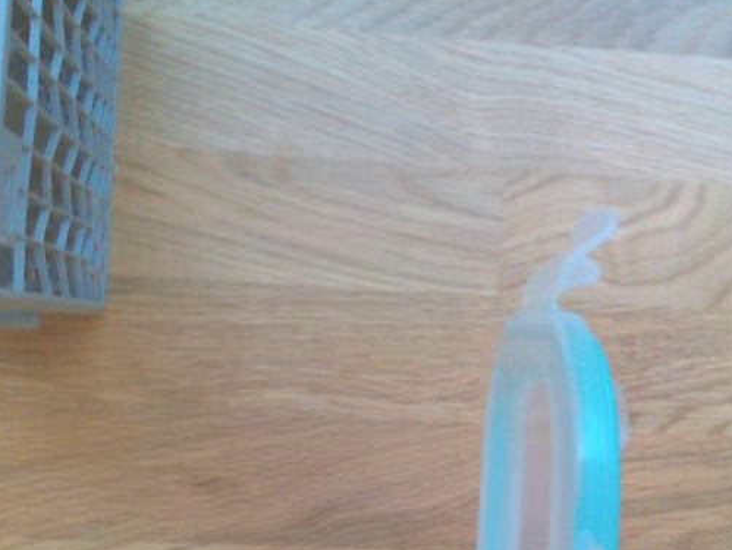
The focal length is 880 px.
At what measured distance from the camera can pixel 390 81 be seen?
1.166 feet

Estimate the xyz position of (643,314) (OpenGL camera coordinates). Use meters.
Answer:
(0.112, -0.016, -0.352)

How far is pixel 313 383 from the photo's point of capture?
346 millimetres

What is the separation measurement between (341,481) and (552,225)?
13.3 cm

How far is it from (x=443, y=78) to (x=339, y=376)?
0.127m

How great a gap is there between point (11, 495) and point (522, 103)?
0.251 meters

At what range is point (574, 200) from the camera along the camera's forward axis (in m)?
0.354

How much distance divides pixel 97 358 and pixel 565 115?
20.8 centimetres

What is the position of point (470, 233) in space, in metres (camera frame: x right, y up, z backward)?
(0.042, 0.017, -0.352)

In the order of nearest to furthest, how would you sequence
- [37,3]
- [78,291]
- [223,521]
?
[37,3] < [78,291] < [223,521]

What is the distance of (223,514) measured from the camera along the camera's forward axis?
34.1 cm

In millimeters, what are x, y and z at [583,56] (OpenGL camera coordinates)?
(88, 89, -359)

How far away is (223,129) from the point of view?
351 mm

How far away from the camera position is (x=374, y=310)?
348mm

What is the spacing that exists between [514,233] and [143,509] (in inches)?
7.11

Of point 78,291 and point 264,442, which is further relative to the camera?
point 264,442

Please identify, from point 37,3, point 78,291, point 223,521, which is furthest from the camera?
point 223,521

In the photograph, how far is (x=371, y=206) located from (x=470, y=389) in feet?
0.272

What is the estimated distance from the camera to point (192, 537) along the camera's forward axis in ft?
1.116

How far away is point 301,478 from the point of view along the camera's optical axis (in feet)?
1.125

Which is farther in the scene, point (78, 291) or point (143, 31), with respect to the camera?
point (143, 31)

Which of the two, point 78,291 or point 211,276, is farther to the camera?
point 211,276

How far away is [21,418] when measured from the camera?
34.1cm
